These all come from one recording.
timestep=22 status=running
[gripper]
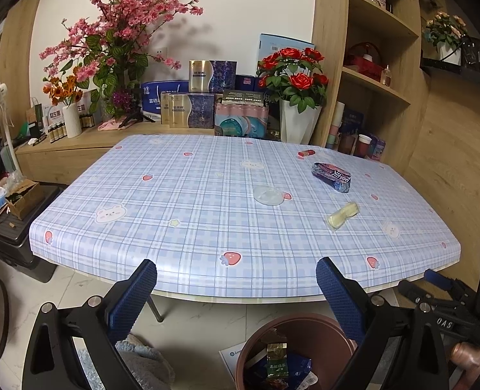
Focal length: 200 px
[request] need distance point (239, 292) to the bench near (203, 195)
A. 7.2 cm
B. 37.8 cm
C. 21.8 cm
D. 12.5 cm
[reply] C.
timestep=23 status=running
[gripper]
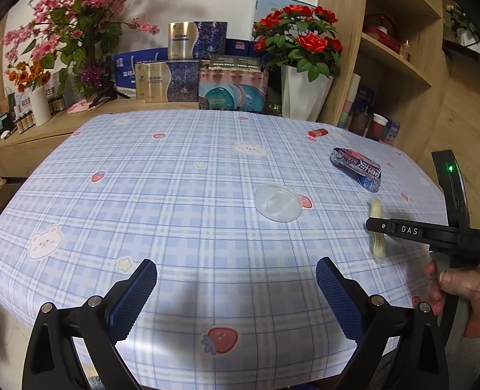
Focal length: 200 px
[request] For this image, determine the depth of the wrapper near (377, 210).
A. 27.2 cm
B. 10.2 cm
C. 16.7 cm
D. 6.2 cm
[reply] A.
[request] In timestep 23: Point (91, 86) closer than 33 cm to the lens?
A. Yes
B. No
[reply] B.
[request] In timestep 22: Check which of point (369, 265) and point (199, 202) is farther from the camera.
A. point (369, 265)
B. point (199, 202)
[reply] B.
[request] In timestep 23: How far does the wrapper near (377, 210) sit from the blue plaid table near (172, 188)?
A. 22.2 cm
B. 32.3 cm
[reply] B.
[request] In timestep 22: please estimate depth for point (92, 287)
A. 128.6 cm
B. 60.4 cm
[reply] B.
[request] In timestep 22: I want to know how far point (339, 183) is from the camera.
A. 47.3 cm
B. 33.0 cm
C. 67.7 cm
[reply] A.
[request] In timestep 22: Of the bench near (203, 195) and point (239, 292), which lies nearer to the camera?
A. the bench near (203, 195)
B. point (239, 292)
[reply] B.
